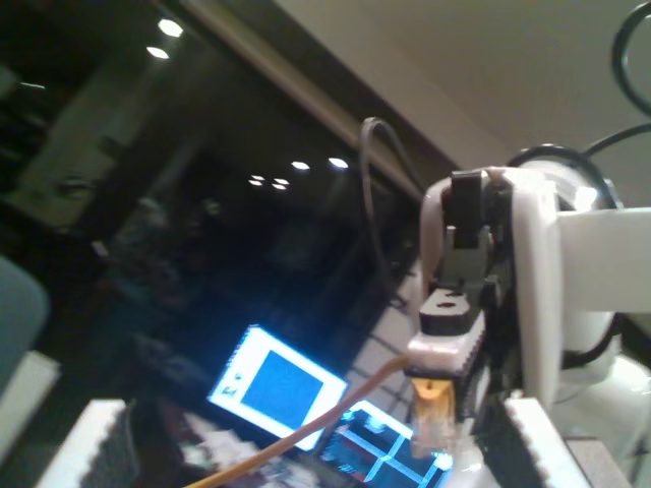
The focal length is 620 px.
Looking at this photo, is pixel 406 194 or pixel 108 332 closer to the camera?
pixel 108 332

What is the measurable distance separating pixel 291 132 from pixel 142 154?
2.401 feet

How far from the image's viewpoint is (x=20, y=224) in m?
2.677

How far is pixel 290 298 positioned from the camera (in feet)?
10.375

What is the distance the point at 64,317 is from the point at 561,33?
229.2cm

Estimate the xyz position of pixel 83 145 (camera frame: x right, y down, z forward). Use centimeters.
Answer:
(-107.9, -45.7, 277.8)

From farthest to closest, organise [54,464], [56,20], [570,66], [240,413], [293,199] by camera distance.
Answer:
1. [293,199]
2. [56,20]
3. [240,413]
4. [570,66]
5. [54,464]

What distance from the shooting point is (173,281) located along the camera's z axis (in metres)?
2.926

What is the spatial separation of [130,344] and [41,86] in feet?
3.921

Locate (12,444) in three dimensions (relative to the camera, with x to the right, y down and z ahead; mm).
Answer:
(-1024, 639, 2038)

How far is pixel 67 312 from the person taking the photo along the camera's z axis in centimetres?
274.3

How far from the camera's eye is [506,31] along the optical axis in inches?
89.33

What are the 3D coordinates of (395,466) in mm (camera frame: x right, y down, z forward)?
(302, 962, 2762)

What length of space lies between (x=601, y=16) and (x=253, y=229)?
176.5 cm

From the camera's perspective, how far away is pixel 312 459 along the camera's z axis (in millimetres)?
2692

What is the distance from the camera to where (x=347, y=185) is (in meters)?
3.258

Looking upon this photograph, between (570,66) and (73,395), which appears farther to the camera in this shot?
(73,395)

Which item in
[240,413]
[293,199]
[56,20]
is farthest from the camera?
[293,199]

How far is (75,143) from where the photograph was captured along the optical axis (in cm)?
276.6

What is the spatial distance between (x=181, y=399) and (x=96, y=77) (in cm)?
151.7

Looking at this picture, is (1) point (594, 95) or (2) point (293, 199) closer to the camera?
(1) point (594, 95)

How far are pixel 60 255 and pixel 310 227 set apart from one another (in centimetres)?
119.6

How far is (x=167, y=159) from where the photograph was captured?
2908 mm
